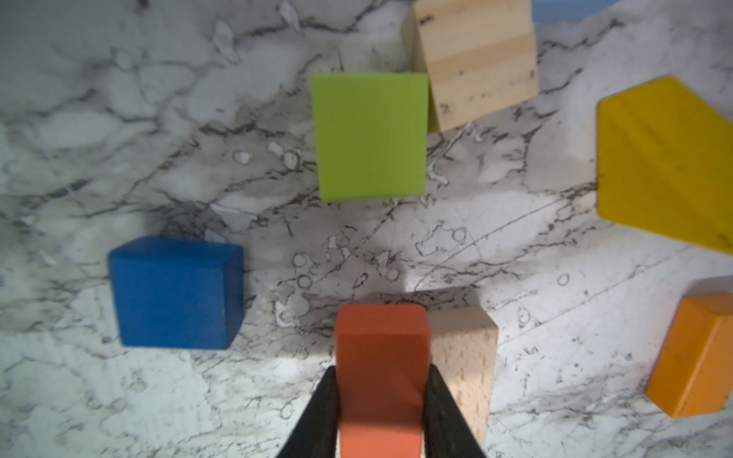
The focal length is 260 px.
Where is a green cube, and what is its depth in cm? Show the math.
Location: (370, 134)
Edges: (315, 137), (427, 137)
Size in pixels = 427 − 315 = 112 px
Physical size ≈ 3.0 cm
Depth = focal length × physical size ÷ size in pixels = 260 × 3.0 ÷ 112 = 7.0 cm
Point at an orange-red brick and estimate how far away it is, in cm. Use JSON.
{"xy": [381, 348], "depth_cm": 7.9}
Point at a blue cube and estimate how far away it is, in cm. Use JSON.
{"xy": [175, 293], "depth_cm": 7.4}
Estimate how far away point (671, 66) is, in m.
0.09
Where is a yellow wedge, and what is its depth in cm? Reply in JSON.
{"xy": [666, 166], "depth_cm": 7.7}
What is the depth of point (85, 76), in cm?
6.9
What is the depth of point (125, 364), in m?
0.10
